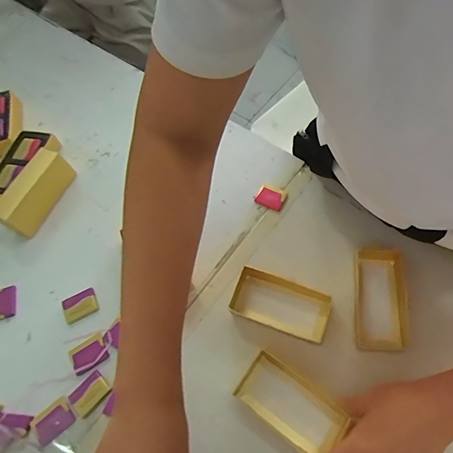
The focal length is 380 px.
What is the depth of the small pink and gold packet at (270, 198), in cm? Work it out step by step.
Edges: (257, 192), (284, 203)
True size ≈ 4.1 cm
Apparent size = √((284 − 257)² + (203 − 192)²) = 29 px
Distance from the camera = focal length × true size ÷ apparent size = 380 × 4.1 ÷ 29 = 53.7 cm
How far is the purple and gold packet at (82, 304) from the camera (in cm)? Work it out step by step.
Edges: (63, 314), (97, 298)
True size ≈ 4.7 cm
Apparent size = √((97 − 63)² + (314 − 298)²) = 38 px
Distance from the camera = focal length × true size ÷ apparent size = 380 × 4.7 ÷ 38 = 47.0 cm
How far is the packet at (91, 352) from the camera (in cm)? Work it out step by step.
Edges: (72, 365), (106, 344)
True size ≈ 4.7 cm
Apparent size = √((106 − 72)² + (365 − 344)²) = 40 px
Distance from the camera = focal length × true size ÷ apparent size = 380 × 4.7 ÷ 40 = 44.6 cm
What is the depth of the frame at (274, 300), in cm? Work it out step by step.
Edges: (235, 287), (327, 321)
True size ≈ 11.9 cm
Apparent size = √((327 − 235)² + (321 − 287)²) = 98 px
Distance from the camera = focal length × true size ÷ apparent size = 380 × 11.9 ÷ 98 = 46.1 cm
